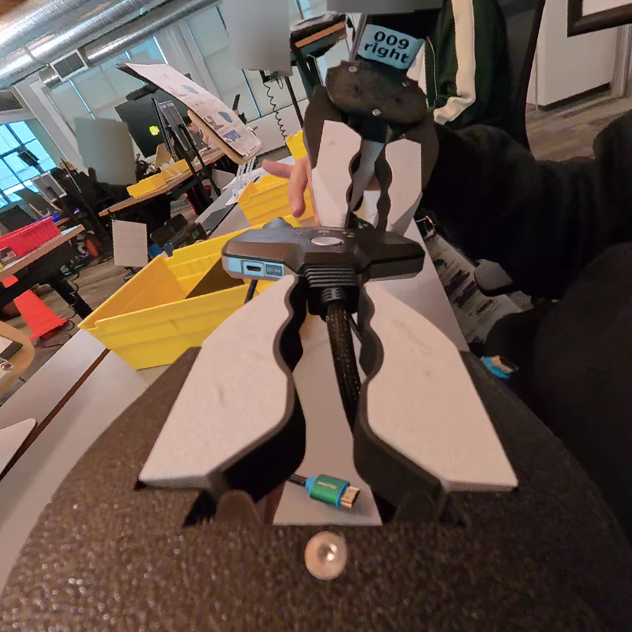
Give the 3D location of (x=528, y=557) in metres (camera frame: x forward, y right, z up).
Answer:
(0.051, 0.032, -0.036)

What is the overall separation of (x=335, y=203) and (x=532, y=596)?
19.7 cm

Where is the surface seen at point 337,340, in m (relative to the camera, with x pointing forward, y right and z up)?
(0.128, 0.008, -0.009)

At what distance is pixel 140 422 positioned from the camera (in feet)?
0.243

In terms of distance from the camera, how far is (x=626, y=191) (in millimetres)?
295

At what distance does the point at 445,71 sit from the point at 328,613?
46.77 inches

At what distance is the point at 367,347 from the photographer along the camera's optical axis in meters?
0.099

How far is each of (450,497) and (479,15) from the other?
46.94 inches

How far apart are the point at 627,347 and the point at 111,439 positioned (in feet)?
0.867

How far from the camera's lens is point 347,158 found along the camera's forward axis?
225 mm

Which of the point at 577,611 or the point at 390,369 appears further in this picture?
the point at 390,369

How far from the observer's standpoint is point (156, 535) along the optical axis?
0.056m

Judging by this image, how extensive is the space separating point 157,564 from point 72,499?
0.023 m

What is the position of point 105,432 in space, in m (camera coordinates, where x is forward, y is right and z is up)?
(0.072, -0.042, -0.024)

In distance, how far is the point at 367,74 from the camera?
0.248 m

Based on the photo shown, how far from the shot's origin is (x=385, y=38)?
0.757ft

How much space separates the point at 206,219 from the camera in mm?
1318

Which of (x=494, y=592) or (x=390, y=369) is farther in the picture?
(x=390, y=369)

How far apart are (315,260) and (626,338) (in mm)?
201

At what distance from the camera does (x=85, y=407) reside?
20.36 inches
